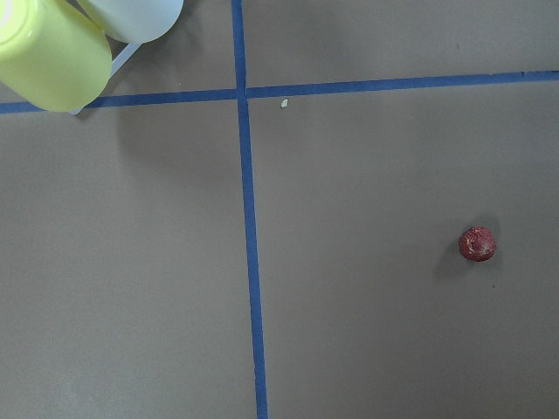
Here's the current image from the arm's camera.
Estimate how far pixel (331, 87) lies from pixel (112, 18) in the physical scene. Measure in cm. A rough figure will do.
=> Roughly 19 cm in a straight line.
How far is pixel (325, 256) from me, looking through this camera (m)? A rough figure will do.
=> It's roughly 0.38 m from the lens.
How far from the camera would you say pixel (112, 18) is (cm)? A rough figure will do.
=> It's 27 cm away.
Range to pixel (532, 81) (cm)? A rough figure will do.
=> The depth is 38 cm.
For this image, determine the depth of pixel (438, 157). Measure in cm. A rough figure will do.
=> Roughly 38 cm from the viewpoint.
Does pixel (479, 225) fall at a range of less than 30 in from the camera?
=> Yes
